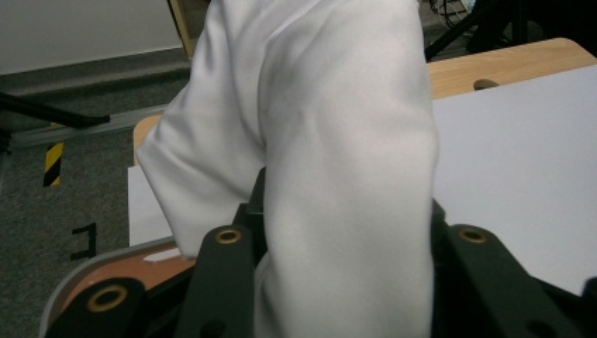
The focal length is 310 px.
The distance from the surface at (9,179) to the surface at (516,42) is 2063 mm.
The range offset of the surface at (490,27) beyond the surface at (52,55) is 207 mm.
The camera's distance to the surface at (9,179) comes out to 1029 mm.
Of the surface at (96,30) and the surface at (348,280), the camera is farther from the surface at (96,30).
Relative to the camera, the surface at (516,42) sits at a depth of 1348 mm.
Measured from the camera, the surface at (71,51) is 1196 mm away.
